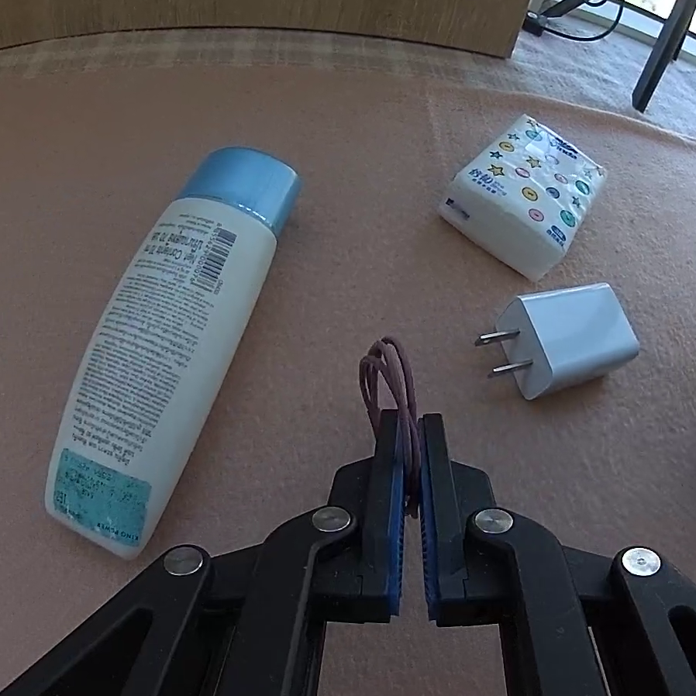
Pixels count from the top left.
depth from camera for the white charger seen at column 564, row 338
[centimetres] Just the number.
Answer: 16.2
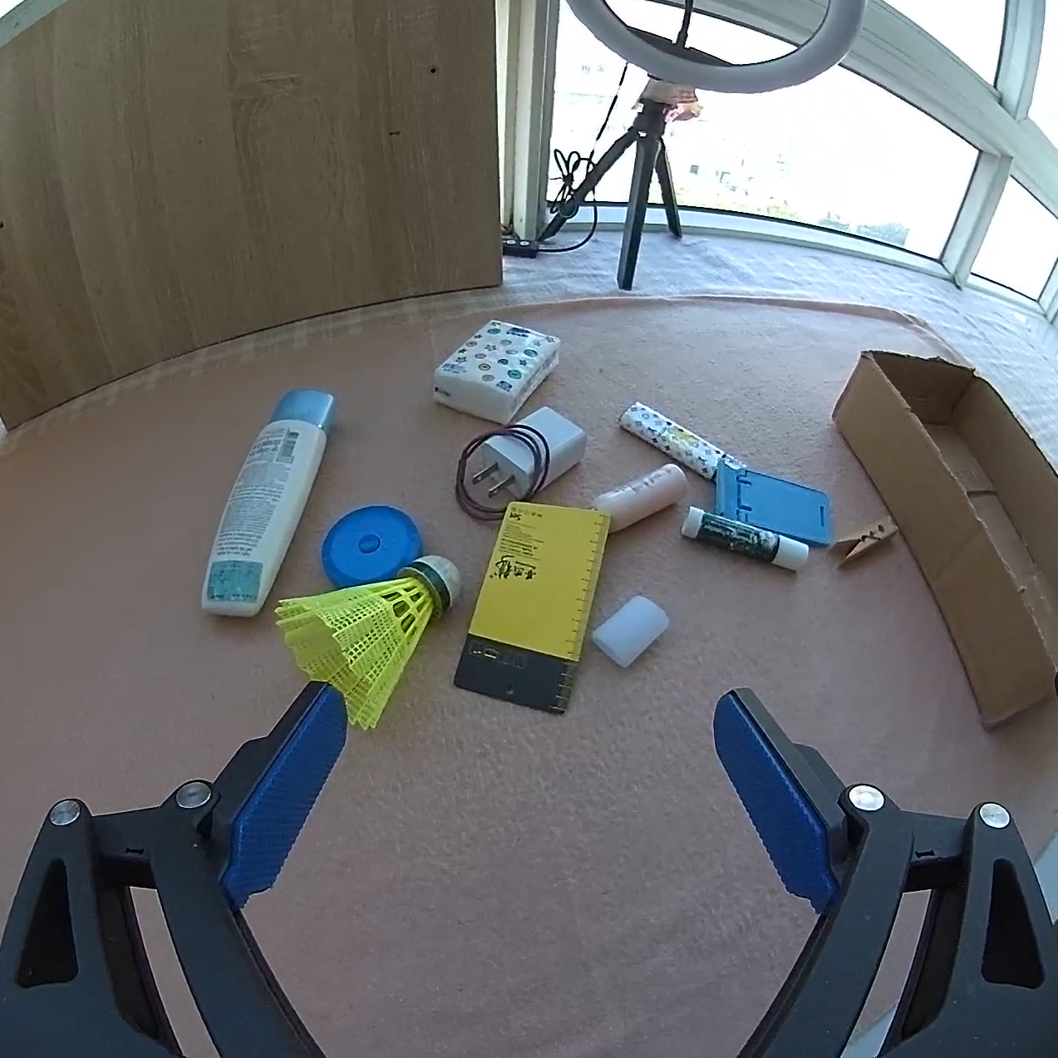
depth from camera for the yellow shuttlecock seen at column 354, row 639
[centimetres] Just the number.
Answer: 16.8
